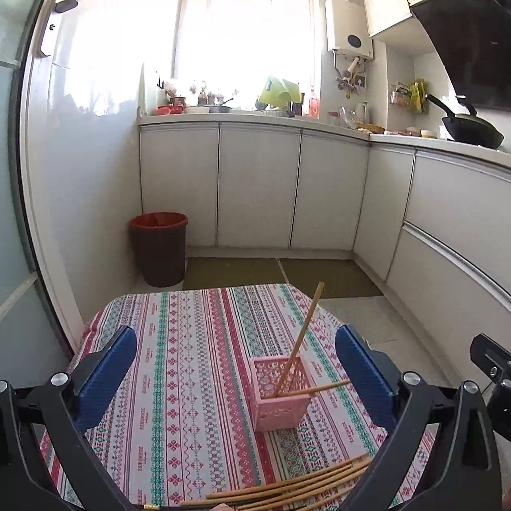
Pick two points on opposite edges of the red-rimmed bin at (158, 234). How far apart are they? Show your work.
True size ≈ 24.1 cm
Edges: (133, 249), (185, 249)
Apparent size = 185 - 133 = 52 px
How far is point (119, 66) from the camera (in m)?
0.646
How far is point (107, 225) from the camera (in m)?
0.816
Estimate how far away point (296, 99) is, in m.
1.265
